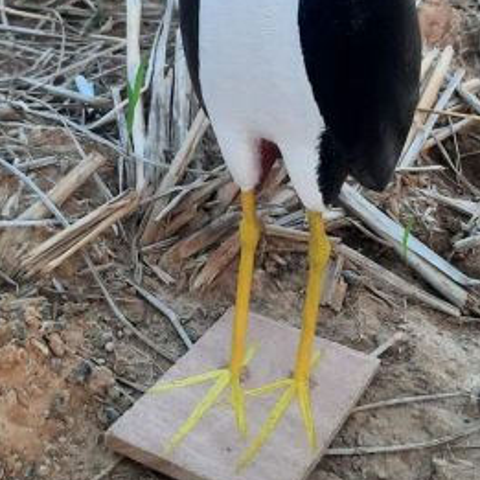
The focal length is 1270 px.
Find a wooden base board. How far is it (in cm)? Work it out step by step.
Position in the image: (221, 427)
Endpoints: (124, 455), (377, 366)
Size in the image = sqrt((377 - 124)^2 + (455 - 366)^2) = 268 px
True size ≈ 10.5 cm
Distance from the camera = focal length * true size / size in the image = 1270 * 10.5 / 268 = 49.8 cm
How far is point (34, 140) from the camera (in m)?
0.627
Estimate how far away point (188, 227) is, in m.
0.609
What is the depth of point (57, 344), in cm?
51.7
